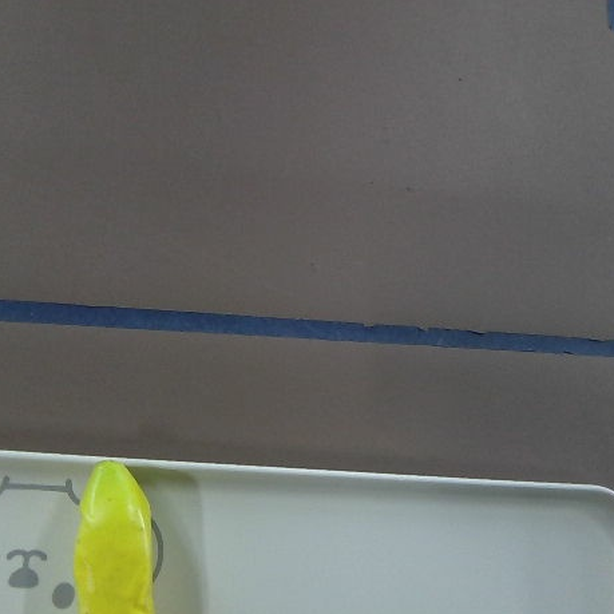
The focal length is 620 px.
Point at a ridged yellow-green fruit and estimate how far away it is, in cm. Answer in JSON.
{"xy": [114, 534], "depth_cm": 25.0}
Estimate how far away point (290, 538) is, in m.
0.30
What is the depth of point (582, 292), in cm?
36.0
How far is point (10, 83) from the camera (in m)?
0.30
